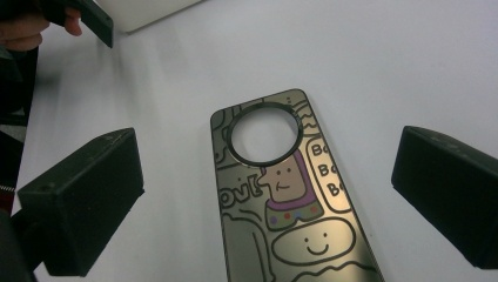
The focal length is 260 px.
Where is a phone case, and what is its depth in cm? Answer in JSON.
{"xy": [295, 239], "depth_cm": 14.5}
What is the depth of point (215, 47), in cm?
27.6
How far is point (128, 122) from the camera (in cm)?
24.3
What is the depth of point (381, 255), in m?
0.14
